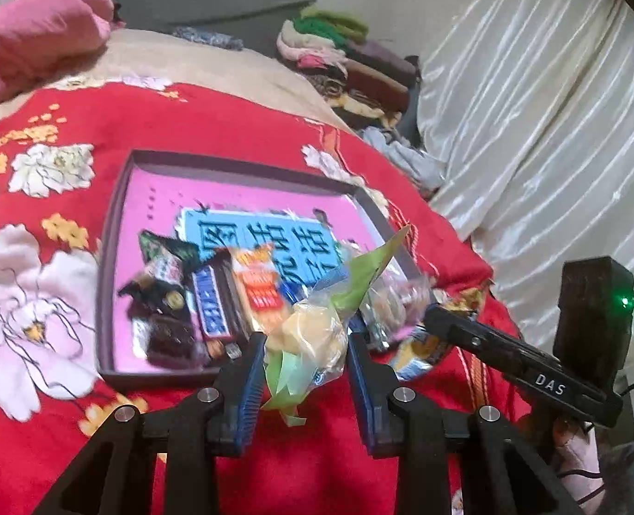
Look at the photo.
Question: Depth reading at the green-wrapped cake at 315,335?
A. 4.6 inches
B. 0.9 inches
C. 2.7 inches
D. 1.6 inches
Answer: A

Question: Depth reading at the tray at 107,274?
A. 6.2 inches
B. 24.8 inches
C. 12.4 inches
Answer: A

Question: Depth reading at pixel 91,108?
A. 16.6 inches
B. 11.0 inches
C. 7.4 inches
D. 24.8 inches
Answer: B

